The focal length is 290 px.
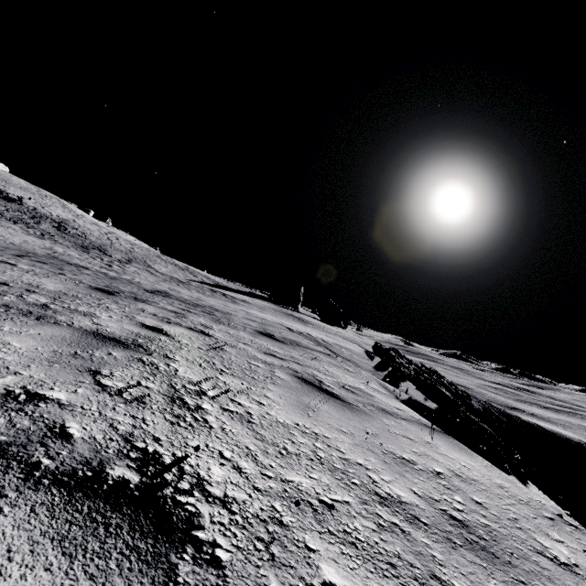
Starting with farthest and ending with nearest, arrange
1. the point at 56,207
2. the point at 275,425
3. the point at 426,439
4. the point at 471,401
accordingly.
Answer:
the point at 56,207
the point at 471,401
the point at 426,439
the point at 275,425

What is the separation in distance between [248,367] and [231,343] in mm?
1222

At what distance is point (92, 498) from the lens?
97 cm

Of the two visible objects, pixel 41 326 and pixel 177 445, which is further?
pixel 41 326

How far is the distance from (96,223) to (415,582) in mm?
72240

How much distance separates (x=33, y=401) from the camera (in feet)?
4.57

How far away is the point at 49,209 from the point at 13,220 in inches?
865

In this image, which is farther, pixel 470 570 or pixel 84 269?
pixel 84 269

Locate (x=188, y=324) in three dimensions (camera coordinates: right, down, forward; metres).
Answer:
(-1.93, 0.58, 5.40)

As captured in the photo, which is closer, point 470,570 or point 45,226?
point 470,570

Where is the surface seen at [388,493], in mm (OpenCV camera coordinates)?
(604, 1269, 1851)

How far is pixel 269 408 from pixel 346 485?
98 cm

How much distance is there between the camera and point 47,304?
11.8 ft

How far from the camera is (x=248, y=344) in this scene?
5422mm

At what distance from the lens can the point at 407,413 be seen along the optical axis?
4254 millimetres

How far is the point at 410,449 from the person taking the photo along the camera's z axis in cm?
282

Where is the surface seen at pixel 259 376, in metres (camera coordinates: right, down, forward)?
(-0.40, 1.00, 3.50)

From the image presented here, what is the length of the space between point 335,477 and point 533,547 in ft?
4.37

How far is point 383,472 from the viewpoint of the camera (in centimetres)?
213

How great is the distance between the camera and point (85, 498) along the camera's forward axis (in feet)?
3.14

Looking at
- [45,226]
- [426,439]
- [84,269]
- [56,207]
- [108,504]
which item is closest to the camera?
[108,504]

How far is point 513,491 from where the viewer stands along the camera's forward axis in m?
2.65

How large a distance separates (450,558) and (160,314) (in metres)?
5.45
